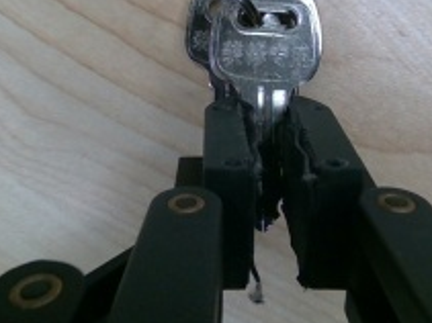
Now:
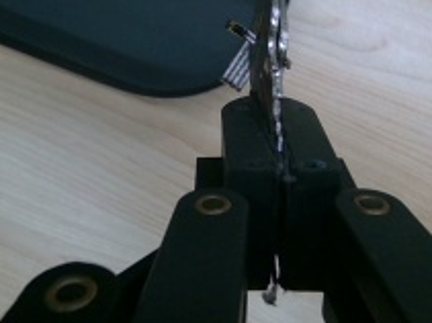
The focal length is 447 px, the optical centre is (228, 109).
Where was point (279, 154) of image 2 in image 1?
on the gripper
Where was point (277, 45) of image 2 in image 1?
moved
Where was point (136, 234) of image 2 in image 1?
out of view
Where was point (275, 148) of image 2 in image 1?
on the gripper
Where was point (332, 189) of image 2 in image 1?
on the gripper
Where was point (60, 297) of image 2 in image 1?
on the gripper
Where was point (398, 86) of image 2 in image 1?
out of view
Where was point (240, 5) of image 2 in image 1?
out of view
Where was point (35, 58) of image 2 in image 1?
out of view
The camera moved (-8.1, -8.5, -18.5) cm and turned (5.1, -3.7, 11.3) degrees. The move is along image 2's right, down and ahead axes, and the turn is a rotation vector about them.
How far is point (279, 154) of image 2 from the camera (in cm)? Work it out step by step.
Match in image 1: it moves with the camera, so can't triangulate
Depth: about 8.9 cm
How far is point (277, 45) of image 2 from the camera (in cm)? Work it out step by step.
Match in image 1: it moved, so can't triangulate
Depth: about 8.9 cm
